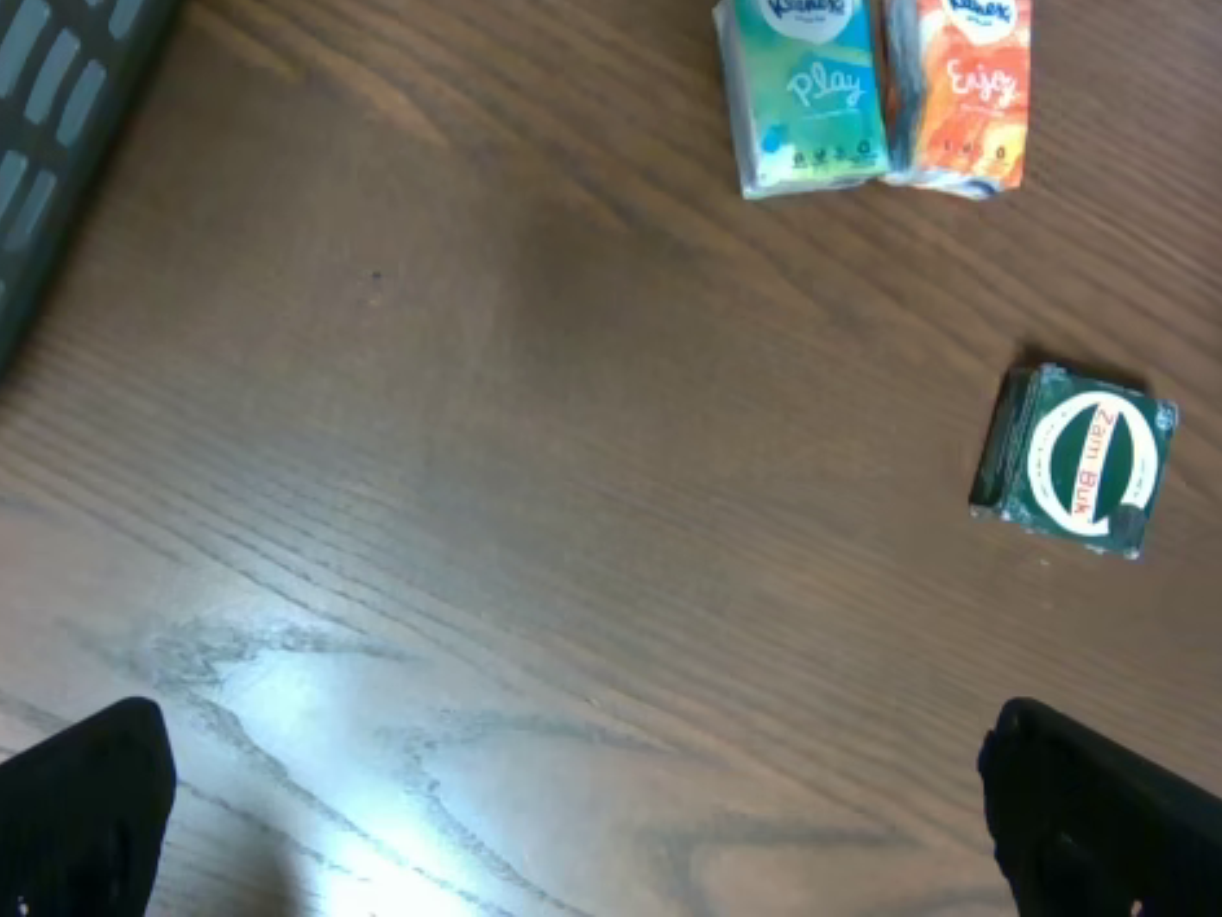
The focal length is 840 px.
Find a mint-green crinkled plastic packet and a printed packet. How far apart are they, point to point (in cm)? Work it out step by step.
Mint-green crinkled plastic packet: pixel (809, 135), depth ≈ 30.0 cm
Printed packet: pixel (959, 24), depth ≈ 30.2 cm
Difference in the image plane ≈ 6.9 cm
Depth difference = 30.2 − 30.0 = 0.2 cm
Total distance = √(difference in the image plane² + depth difference²) = √(6.9² + 0.2²) = 6.9 cm
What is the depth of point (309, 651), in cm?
31.7
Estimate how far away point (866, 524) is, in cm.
34.0
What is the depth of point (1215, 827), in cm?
6.4
